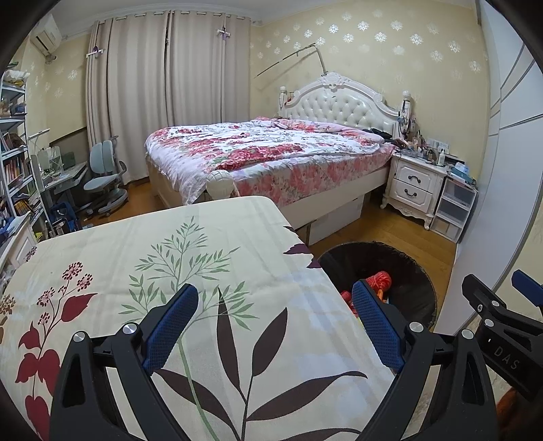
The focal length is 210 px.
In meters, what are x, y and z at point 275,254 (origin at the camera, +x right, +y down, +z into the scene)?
(0.004, 0.041, 0.320)

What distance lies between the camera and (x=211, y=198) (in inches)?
27.37

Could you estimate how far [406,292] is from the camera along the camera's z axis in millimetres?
384

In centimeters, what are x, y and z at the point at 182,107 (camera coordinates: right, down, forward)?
(-125.3, -167.4, 234.3)

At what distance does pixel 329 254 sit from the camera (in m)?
0.428

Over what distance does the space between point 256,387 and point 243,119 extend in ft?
11.521

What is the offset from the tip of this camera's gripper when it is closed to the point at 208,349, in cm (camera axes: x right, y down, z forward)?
(-6.7, 9.3, 5.3)

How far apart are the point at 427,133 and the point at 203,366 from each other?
2365 millimetres

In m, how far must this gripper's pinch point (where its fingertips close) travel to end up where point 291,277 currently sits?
0.157

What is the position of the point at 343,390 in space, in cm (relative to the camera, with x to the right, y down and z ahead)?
(6.9, 15.8, 14.8)

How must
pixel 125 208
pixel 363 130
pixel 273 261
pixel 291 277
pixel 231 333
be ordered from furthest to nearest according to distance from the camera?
1. pixel 125 208
2. pixel 363 130
3. pixel 273 261
4. pixel 291 277
5. pixel 231 333

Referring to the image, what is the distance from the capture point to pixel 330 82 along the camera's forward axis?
2012 mm

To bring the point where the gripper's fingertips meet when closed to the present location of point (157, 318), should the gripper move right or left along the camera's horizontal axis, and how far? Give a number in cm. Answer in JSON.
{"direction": "left", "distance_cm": 5.2}

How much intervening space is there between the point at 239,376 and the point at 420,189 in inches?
73.83

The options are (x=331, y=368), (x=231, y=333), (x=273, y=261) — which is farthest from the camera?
(x=273, y=261)

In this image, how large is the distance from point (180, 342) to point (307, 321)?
0.147 m

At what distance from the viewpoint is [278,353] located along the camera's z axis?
18.6 centimetres

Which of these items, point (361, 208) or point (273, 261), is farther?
point (361, 208)

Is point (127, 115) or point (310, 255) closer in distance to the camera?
point (310, 255)

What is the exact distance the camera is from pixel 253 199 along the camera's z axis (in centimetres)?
48.9

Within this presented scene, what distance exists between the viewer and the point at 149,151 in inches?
55.67

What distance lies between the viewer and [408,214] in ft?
5.296

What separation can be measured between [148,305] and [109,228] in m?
0.286

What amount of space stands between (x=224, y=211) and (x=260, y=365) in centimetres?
32.7

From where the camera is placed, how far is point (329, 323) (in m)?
0.220

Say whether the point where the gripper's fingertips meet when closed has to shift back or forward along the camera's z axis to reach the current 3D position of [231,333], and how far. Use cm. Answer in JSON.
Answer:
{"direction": "forward", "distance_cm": 7.3}

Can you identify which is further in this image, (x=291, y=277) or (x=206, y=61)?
(x=206, y=61)
